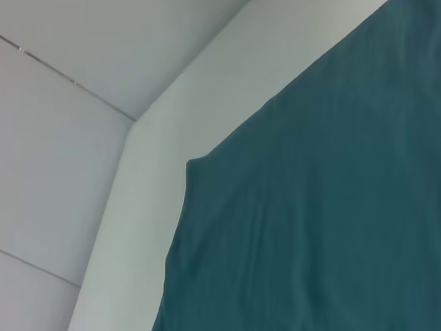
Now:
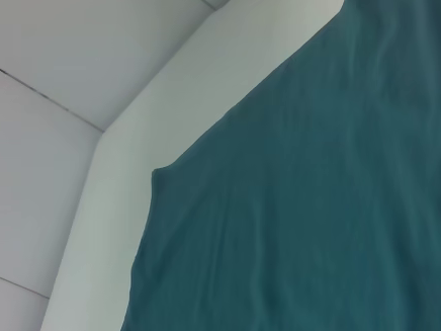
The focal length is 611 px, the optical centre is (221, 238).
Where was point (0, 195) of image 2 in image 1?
[32, 184]
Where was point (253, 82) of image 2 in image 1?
[293, 73]
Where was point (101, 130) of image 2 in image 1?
[133, 119]
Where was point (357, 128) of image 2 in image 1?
[408, 121]
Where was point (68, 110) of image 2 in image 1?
[100, 99]
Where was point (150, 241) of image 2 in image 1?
[184, 233]
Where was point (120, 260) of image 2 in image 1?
[153, 251]
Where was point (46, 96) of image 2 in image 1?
[78, 85]
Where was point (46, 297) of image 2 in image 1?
[77, 285]
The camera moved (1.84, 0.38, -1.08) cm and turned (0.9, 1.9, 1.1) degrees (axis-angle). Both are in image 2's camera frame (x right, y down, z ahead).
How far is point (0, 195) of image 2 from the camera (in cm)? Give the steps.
In image 1: (32, 184)
Lens distortion: small
Without the rotation = (32, 184) rotated by (-0.9, -1.9, -1.1) degrees = (9, 197)
Disparity in x = 9 - 0 = 9 px, too small to triangulate
Depth ~ 111.3 cm
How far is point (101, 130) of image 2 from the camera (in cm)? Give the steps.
In image 1: (133, 119)
Lens distortion: small
Without the rotation = (133, 119) rotated by (-0.9, -1.9, -1.1) degrees = (110, 130)
Disparity in x = 110 - 101 = 9 px, too small to triangulate
Depth ~ 129.3 cm
